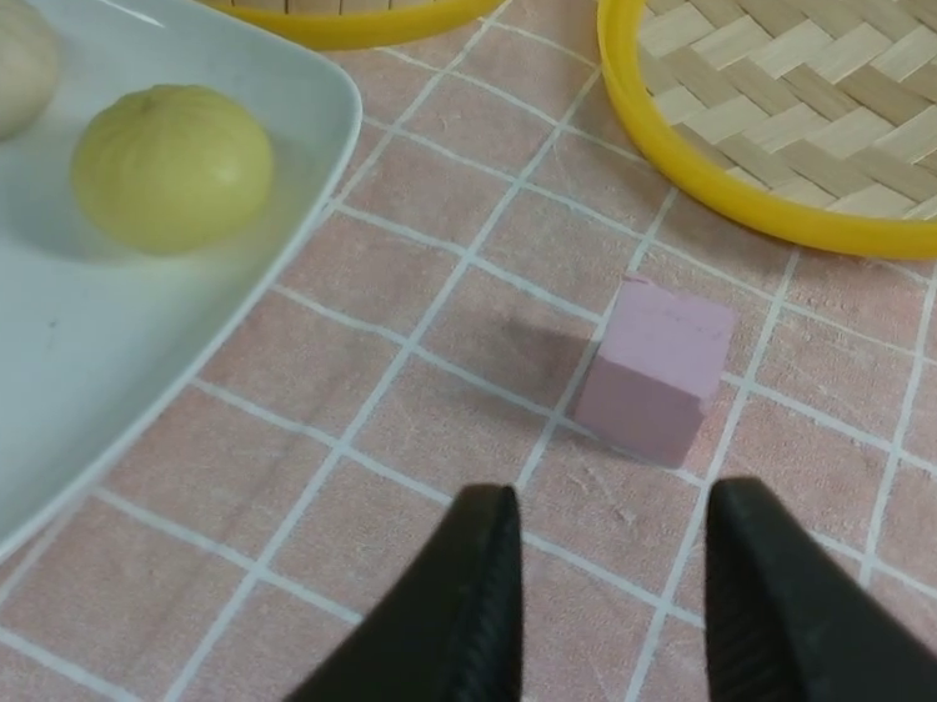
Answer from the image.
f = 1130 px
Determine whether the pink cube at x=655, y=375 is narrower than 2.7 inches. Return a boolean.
True
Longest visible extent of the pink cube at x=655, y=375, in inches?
1.9 inches end to end.
